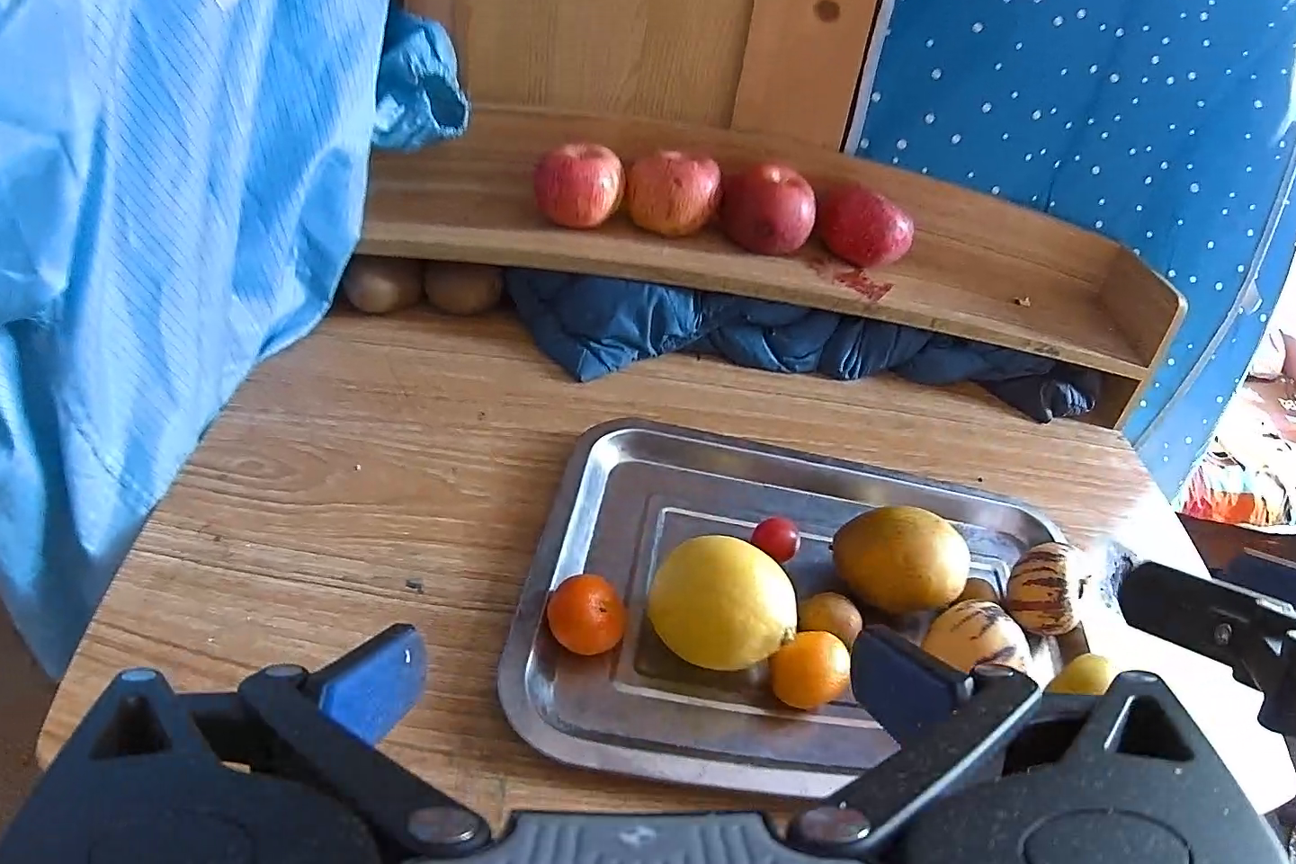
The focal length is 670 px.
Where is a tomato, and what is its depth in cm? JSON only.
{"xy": [780, 529], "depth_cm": 32.9}
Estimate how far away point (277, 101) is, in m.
0.331
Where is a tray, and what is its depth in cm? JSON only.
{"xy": [640, 489], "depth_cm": 36.2}
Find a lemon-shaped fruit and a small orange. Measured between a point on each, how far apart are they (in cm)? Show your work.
Lemon-shaped fruit: at (720, 599), depth ≈ 25.8 cm
Small orange: at (585, 610), depth ≈ 26.8 cm
Difference in the image plane ≈ 5.4 cm
Depth difference = 26.8 - 25.8 = 1.0 cm
Total distance = √(difference in the image plane² + depth difference²) = √(5.4² + 1.0²) = 5.5 cm
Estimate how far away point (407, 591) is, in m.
0.293
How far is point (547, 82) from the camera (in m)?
0.448
